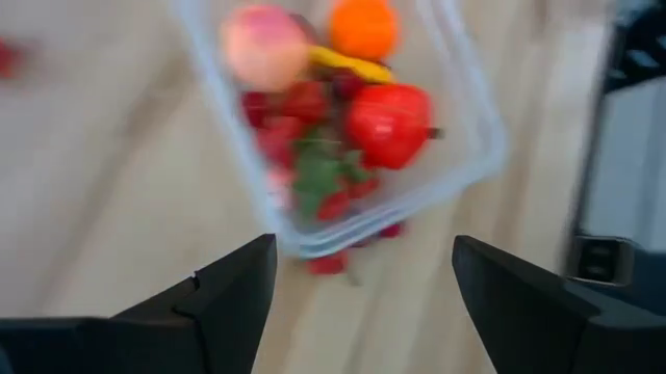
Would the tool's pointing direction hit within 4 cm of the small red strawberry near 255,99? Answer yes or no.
No.
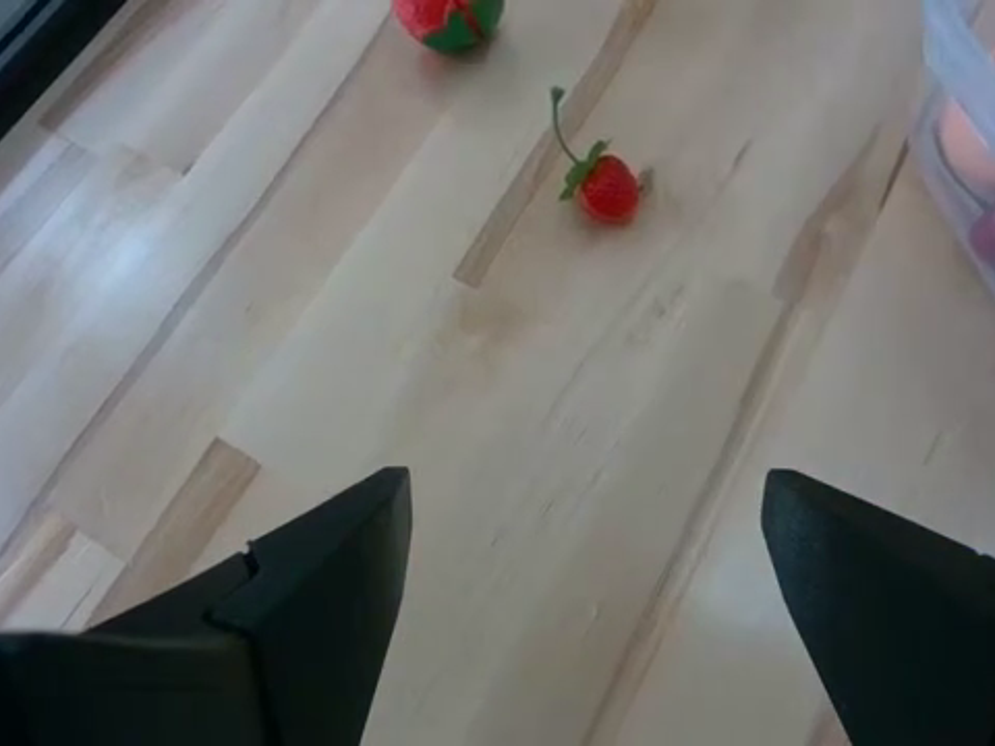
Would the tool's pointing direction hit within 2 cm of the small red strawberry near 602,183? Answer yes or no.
No.
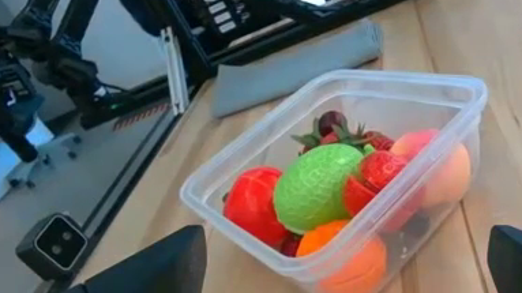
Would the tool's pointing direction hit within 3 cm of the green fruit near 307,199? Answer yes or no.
No.
